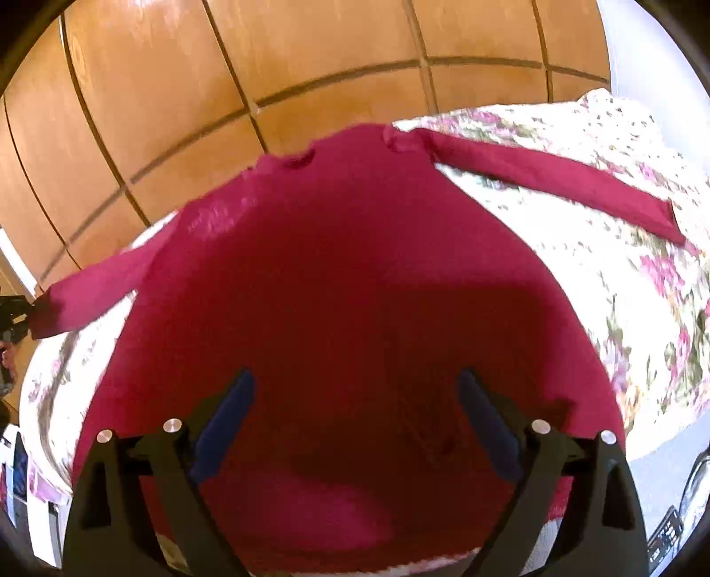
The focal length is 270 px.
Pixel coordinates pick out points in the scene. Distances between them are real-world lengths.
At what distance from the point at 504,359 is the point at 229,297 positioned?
0.188 m

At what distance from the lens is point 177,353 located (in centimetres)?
17.3

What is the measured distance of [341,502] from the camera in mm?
90

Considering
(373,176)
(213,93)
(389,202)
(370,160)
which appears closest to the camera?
(389,202)

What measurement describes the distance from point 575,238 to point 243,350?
0.834ft

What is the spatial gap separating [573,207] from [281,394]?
27.7 cm

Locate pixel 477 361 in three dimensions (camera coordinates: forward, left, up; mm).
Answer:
(115, -57, -30)

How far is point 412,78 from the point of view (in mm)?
439

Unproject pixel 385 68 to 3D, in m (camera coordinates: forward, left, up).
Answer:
(0.420, -0.065, 0.480)

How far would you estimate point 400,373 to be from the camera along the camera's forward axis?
0.404 ft

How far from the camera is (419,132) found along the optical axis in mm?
306

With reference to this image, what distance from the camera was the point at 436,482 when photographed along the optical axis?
0.087 meters

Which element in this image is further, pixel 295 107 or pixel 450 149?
pixel 295 107

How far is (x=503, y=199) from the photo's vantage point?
8.27 inches

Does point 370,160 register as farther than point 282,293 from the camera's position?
Yes

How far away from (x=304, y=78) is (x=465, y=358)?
22.92 inches

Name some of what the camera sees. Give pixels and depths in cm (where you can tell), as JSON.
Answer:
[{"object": "floral bedspread", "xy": [592, 255]}, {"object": "red garment", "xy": [337, 275], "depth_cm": 17.6}, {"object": "wooden wardrobe", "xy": [186, 89]}]

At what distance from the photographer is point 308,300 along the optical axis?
169mm
